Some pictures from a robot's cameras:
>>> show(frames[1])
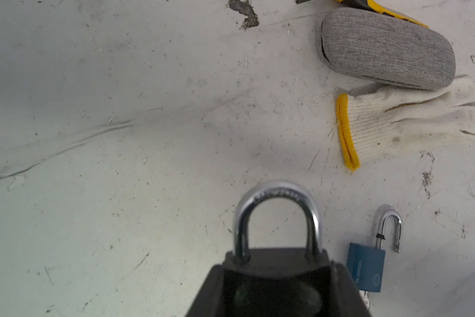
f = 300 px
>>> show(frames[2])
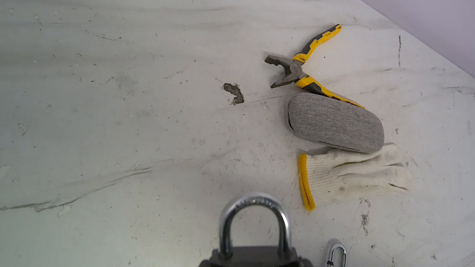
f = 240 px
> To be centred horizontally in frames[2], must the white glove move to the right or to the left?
left
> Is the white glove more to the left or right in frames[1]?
right
